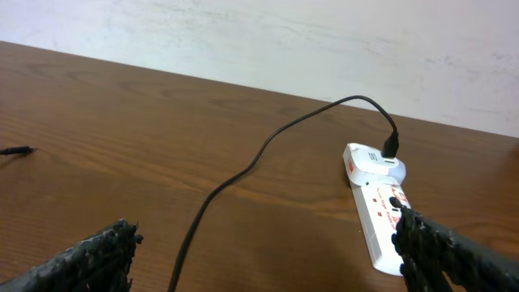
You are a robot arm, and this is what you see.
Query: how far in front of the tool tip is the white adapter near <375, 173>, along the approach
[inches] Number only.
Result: 8.3
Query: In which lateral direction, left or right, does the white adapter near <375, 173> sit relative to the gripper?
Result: right
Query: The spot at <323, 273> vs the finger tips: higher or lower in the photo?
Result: lower
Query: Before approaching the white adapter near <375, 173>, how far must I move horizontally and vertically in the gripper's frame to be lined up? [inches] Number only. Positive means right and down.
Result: 5.7, 3.8
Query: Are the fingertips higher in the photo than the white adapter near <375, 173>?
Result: no
